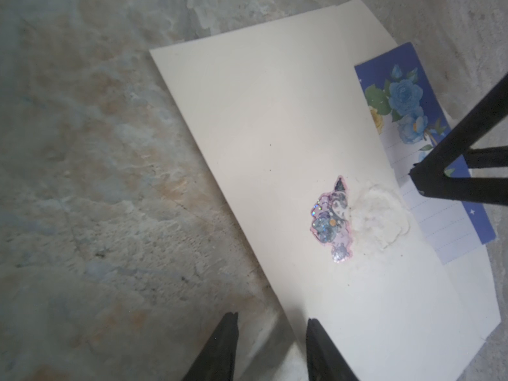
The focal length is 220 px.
the glittery sticker at (x=332, y=221) relative to gripper (centimeters; positive means right and up and forward): [3.3, 2.8, 3.5]
